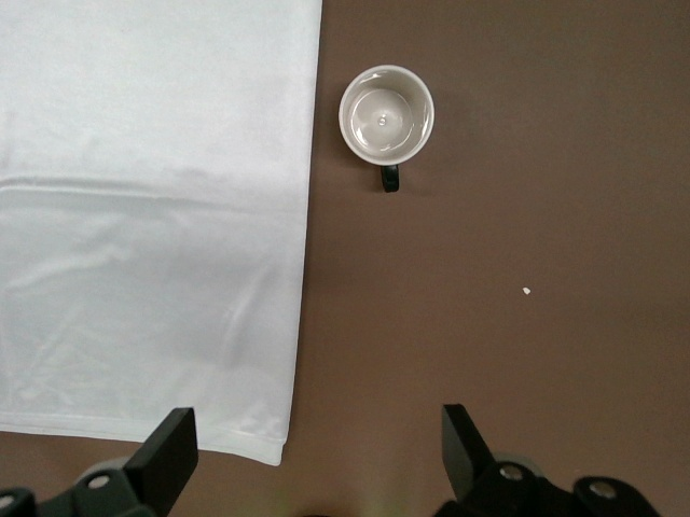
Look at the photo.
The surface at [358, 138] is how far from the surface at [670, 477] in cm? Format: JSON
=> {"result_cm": 66.4}
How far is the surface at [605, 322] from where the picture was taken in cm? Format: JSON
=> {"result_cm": 55.0}
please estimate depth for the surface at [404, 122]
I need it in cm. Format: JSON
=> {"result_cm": 49.0}
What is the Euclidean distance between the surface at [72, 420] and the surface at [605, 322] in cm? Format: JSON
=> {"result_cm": 77.8}
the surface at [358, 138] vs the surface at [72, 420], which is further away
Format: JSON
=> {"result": "surface at [72, 420]"}
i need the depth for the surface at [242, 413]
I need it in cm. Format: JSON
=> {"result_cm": 60.8}
